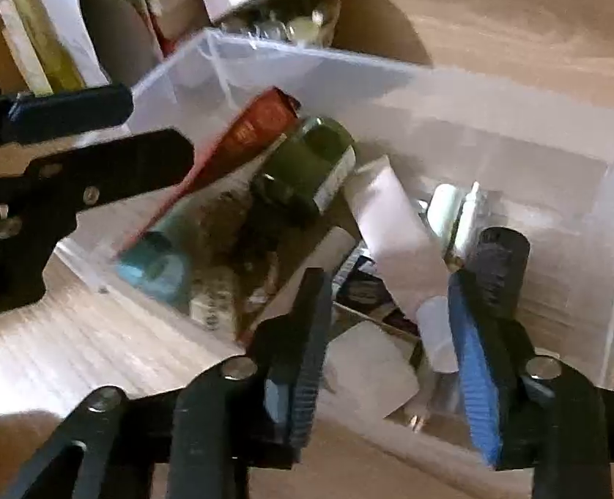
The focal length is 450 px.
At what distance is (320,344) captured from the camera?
96 mm

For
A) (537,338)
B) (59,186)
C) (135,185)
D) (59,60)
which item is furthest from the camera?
(59,60)

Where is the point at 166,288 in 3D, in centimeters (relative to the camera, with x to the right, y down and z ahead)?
(-7.1, 2.1, 22.1)

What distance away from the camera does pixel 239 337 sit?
0.689ft

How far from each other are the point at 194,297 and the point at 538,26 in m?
0.261

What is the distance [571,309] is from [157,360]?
211mm

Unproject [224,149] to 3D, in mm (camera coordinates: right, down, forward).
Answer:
(-44, -51, 229)

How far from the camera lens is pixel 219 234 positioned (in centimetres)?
23.4

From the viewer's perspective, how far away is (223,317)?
0.214 meters

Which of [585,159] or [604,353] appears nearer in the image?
[604,353]

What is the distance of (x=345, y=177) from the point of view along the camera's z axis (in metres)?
0.247

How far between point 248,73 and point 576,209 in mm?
212

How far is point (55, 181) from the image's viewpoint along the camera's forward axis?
10.6 centimetres

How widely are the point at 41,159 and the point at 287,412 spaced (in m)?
0.094

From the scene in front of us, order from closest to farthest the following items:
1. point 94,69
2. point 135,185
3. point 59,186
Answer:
point 59,186 < point 135,185 < point 94,69

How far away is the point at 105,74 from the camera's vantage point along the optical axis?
29.6 cm

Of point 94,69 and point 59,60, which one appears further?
point 59,60

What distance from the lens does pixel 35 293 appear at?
95 millimetres

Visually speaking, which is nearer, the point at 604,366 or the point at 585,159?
the point at 604,366

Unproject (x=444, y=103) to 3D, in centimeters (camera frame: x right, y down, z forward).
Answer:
(6.7, -7.1, 20.7)

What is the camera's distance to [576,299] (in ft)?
0.638

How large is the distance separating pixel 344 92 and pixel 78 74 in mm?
276

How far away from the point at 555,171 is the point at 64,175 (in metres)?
0.212
